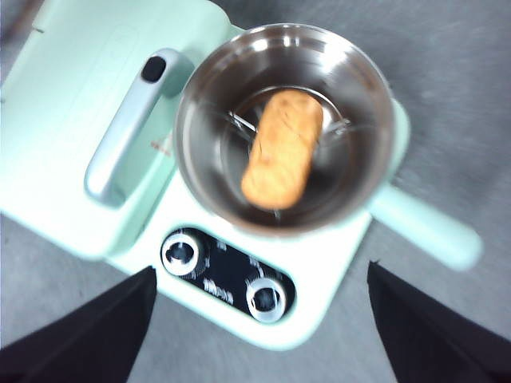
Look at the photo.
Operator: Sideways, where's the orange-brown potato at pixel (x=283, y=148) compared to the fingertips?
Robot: right by 1.5 cm
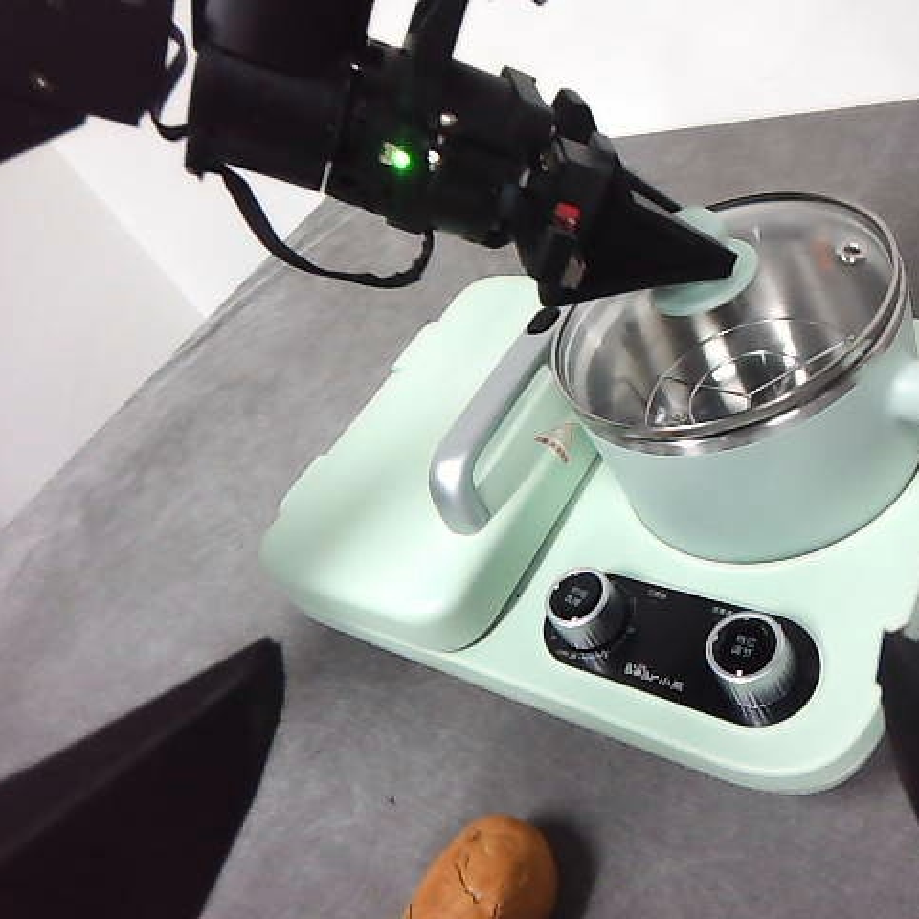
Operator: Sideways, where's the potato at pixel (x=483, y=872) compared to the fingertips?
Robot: left by 4.1 cm
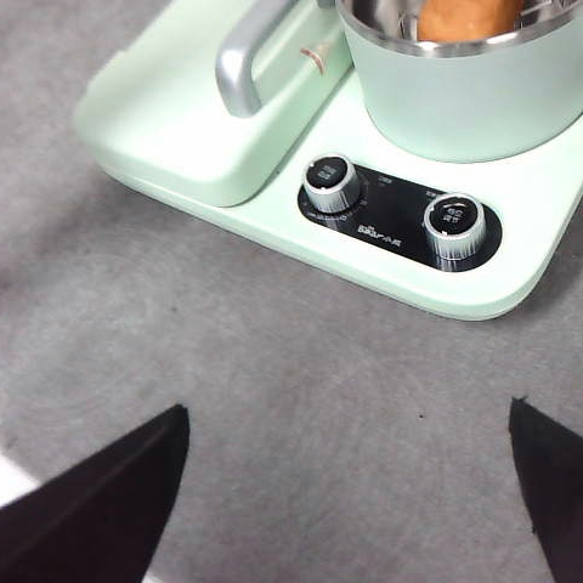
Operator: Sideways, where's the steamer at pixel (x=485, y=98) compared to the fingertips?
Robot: right by 7.3 cm
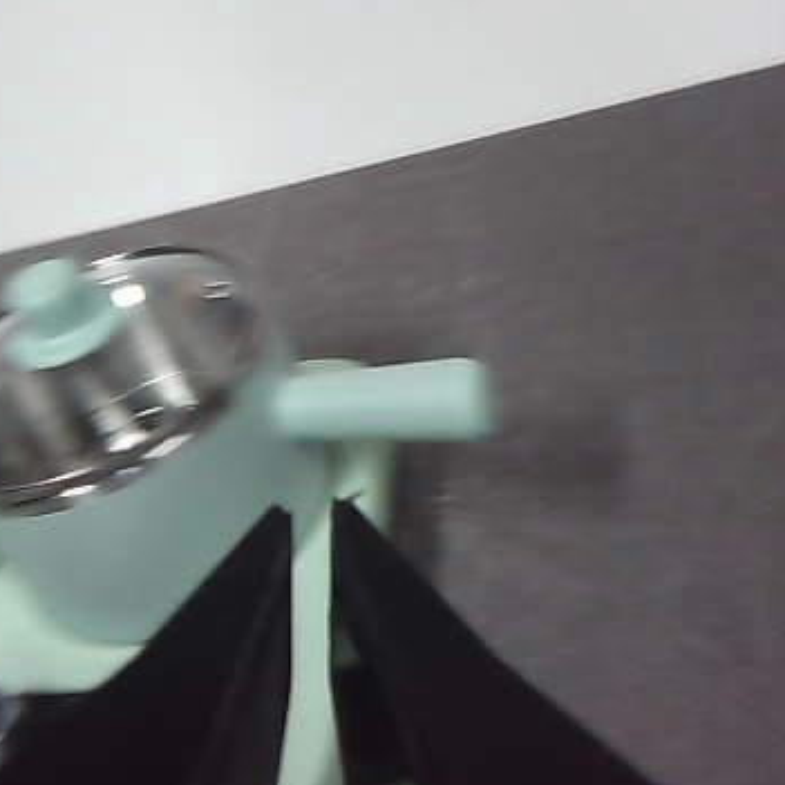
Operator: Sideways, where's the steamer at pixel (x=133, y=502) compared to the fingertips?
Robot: left by 6.4 cm
